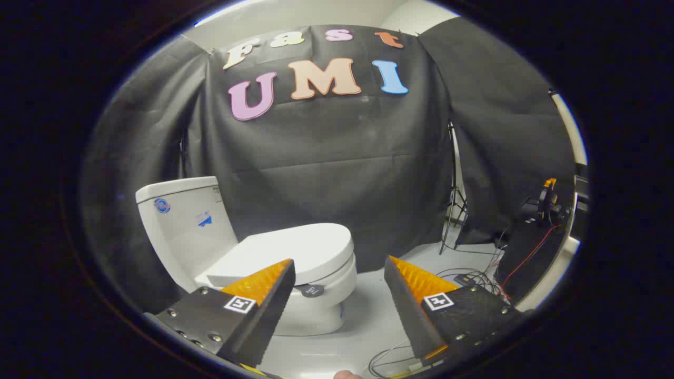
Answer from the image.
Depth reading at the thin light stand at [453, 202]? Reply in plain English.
The distance from the camera to the thin light stand at [453, 202] is 92.3 cm.
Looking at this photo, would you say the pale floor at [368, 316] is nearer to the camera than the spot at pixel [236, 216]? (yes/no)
yes
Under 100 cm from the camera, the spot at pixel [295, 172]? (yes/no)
yes
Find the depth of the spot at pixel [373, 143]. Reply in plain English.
The camera is separated from the spot at pixel [373, 143] by 79.2 cm.
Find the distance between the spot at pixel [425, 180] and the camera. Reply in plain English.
From the lens, the spot at pixel [425, 180] is about 85.2 cm away.
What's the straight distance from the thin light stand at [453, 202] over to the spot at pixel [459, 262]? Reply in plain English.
The actual distance between the thin light stand at [453, 202] and the spot at pixel [459, 262] is close to 44.6 cm.
